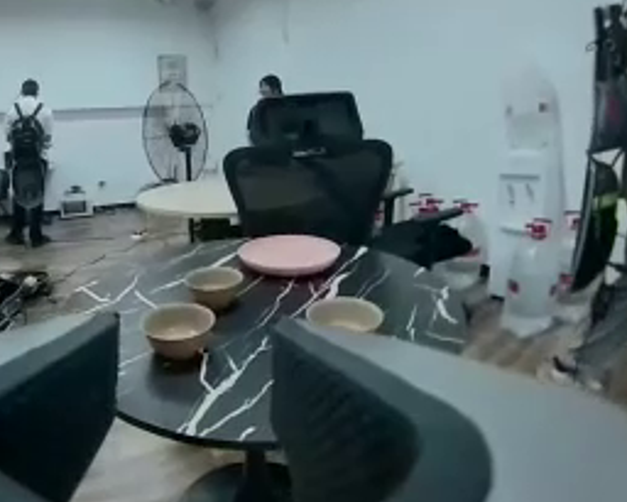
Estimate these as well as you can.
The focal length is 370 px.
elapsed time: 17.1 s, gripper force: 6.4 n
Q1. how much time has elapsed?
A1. 17.1 seconds have elapsed.

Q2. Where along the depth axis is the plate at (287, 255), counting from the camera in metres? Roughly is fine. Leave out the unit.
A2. 1.0

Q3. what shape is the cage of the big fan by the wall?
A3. the fan's cage is round.

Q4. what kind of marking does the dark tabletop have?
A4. it has white marble-like veins running across it.

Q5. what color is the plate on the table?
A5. light pink

